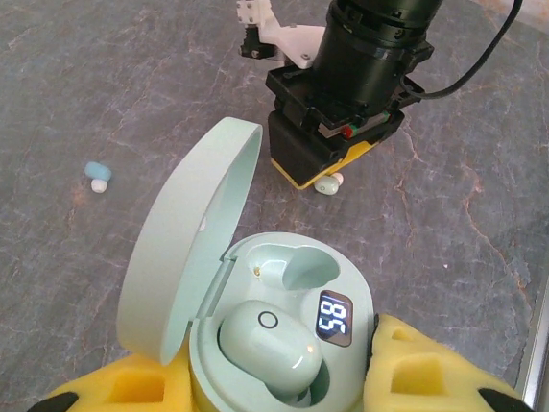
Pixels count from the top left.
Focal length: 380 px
Check whether the distance from the camera to the surface at <162, 72> exceeds 9 inches. Reply YES or NO. YES.
Check whether the distance from the camera to the surface at <26, 134> exceeds 30 inches. Reply YES or NO. NO.
Check whether the distance from the camera to the teal-blue earbud at <97, 174> exceeds 7 inches. Reply YES or NO. YES.
Check whether the distance from the camera to the open mint charging case at <179, 254> exceeds 1 inch. Reply YES or NO. YES.
Check whether the distance from the camera to the surface at <63, 187> exceeds 7 inches. Reply YES or NO. YES.
Check whether the distance from the camera to the surface at <213, 185> exceeds 1 inch. Reply YES or NO. YES.
